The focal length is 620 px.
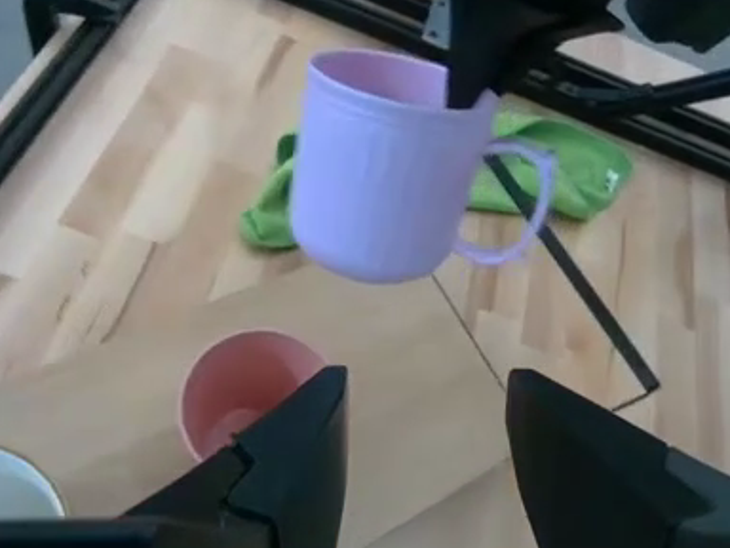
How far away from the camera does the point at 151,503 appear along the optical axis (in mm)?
62

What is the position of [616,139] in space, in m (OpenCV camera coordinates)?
(0.289, -0.154, 0.704)

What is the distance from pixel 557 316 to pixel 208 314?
31.8 cm

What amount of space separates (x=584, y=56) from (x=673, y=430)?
17.77 inches

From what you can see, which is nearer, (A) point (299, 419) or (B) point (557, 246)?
(A) point (299, 419)

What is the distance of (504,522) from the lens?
46.0 cm

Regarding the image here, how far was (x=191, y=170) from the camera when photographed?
545 millimetres

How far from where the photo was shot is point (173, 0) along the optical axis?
63.6cm

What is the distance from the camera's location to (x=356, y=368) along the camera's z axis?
17.60 inches

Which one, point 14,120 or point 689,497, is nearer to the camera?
point 689,497

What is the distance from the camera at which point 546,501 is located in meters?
0.086

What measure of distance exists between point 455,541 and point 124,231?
0.353 meters

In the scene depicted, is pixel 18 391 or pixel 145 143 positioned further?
pixel 145 143

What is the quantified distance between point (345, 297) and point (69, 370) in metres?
0.196

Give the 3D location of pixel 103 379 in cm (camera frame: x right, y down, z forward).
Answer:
(-17.0, 6.9, 40.0)

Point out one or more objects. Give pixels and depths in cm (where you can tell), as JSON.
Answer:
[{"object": "lilac mug", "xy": [379, 166], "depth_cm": 25.4}, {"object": "salmon cup", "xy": [246, 391]}, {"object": "handle", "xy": [512, 206], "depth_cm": 60.5}]

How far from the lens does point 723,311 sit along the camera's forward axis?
620 mm

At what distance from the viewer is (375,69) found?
11.65 inches
